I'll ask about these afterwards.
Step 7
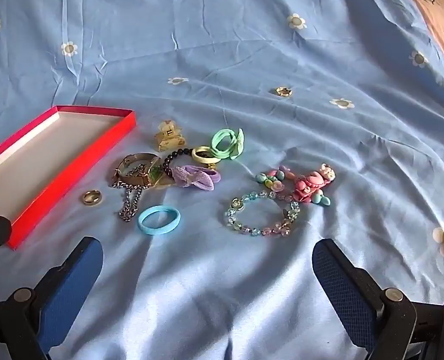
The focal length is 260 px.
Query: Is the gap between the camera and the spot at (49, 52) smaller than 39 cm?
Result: no
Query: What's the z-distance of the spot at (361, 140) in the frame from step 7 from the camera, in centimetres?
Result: 31.4 cm
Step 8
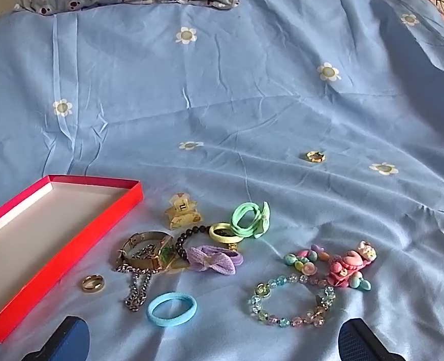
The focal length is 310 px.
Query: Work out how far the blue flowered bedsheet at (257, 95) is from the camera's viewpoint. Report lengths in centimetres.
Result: 62.9 cm
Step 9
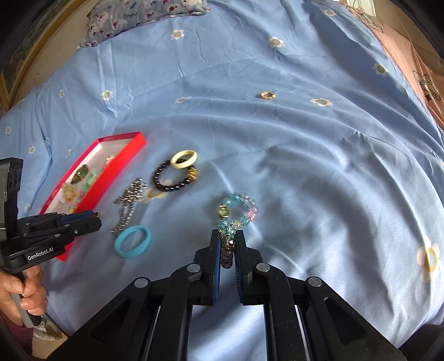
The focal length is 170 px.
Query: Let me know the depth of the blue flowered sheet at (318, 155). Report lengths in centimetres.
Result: 16.7 cm
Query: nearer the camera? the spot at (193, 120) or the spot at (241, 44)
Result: the spot at (193, 120)
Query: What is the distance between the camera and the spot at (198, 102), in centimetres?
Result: 34.2 cm
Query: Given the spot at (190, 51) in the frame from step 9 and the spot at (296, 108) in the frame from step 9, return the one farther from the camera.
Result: the spot at (190, 51) in the frame from step 9
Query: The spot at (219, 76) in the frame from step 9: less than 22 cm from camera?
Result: no
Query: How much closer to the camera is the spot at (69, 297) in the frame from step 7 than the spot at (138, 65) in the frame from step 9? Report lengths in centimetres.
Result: 34.1 cm
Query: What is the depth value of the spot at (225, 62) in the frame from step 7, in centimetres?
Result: 54.6 cm
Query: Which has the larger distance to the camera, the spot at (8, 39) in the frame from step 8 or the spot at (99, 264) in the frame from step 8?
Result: the spot at (8, 39) in the frame from step 8
